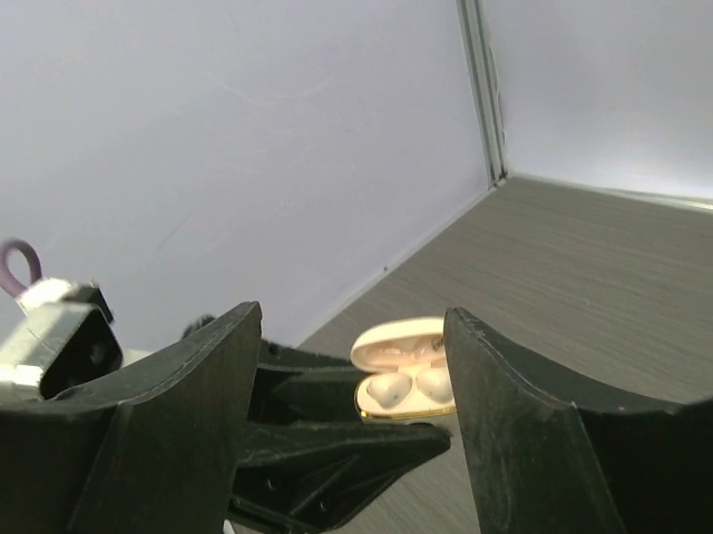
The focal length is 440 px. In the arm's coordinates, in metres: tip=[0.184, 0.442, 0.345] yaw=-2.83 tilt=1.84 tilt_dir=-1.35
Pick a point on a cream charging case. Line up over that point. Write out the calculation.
Cream charging case: pixel (407, 389)
Going straight down, the gripper lands at: (392, 409)
Offset right in the image ≈ 0.007 m
Offset up in the image ≈ 0.007 m
Image right, in the arm's axes = (cos(yaw), sin(yaw)) = (cos(-2.83), sin(-2.83)) = (-0.952, -0.307)
Image up, in the arm's axes = (-sin(yaw), cos(yaw)) = (0.307, -0.952)
Move = offset right × image right + offset up × image up = 0.007 × (-0.952, -0.307) + 0.007 × (0.307, -0.952) = (-0.005, -0.009) m
Target = tip + move = (0.184, 0.442) + (-0.005, -0.009) = (0.179, 0.433) m
Length of the move = √((-0.005)² + (-0.009)²) = 0.010 m
Lined up before the move (within 0.02 m)? 0.010 < 0.02, so yes
